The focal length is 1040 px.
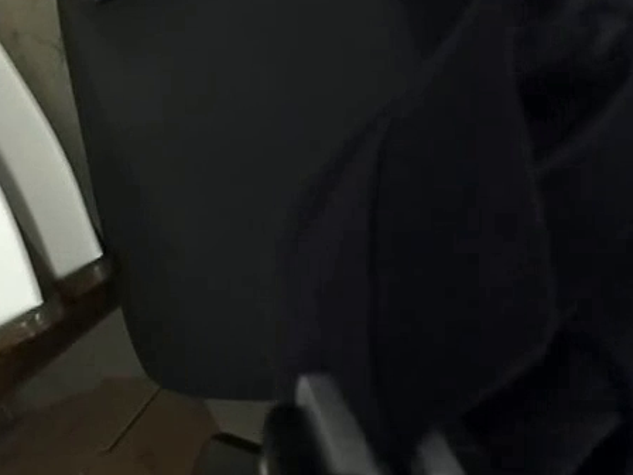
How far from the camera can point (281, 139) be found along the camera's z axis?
0.93m

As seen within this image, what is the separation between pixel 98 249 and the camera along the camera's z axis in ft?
3.84

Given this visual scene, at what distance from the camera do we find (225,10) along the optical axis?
90.4 cm

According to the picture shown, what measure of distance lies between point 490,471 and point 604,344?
51mm

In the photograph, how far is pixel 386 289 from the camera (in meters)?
0.15

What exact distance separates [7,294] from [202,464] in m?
0.27

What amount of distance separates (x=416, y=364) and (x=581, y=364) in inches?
1.84

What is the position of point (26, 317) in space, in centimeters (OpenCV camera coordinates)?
(-29.5, 8.0, 102.3)

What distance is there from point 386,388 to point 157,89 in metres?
0.85

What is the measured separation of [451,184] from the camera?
6.13 inches

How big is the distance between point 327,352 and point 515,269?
2.9 centimetres

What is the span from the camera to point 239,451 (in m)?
0.93

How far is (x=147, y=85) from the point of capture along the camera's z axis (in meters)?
0.97

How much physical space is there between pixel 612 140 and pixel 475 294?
4.3 centimetres

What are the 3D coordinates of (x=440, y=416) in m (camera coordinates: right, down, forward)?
(0.017, 0.025, 0.147)

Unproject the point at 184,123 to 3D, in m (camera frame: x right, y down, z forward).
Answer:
(-0.124, -0.106, 0.972)

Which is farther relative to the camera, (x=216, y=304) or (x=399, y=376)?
(x=216, y=304)

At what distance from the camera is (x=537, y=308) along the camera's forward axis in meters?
0.15

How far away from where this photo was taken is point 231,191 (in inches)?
38.66

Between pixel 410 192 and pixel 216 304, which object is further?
pixel 216 304
